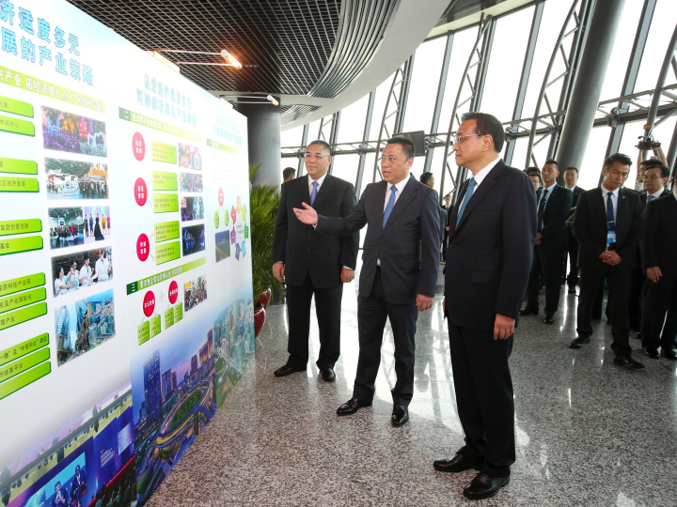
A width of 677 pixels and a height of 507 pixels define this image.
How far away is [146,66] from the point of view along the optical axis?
196 centimetres

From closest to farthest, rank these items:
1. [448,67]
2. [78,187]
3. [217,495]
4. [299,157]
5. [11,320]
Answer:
[11,320], [78,187], [217,495], [448,67], [299,157]

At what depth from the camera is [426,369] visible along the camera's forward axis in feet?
11.8

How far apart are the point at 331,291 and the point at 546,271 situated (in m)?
2.89

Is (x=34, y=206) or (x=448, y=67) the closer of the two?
(x=34, y=206)

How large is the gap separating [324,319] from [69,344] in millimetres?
2013

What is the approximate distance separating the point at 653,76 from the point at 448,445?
243 inches

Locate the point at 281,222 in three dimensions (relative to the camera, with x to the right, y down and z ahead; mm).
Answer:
(-415, -223, 3442)

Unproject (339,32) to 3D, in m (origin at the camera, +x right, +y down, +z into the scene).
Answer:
(0.02, -2.82, 6.03)

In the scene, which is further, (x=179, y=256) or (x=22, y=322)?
(x=179, y=256)

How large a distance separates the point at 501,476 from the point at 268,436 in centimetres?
117

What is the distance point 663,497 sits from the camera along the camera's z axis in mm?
2033

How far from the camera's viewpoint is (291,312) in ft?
11.2

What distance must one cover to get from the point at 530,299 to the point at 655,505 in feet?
11.7

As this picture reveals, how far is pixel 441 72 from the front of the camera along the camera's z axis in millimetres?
10872

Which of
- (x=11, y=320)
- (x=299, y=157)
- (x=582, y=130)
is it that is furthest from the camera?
(x=299, y=157)

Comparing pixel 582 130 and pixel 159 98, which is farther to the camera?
pixel 582 130

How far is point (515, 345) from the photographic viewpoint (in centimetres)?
417

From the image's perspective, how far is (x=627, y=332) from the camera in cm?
364

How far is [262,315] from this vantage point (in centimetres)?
421

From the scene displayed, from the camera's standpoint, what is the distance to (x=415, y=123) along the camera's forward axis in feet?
37.0

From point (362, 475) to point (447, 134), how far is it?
363 inches

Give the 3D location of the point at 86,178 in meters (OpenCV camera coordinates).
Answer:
(-0.84, -0.25, 1.55)
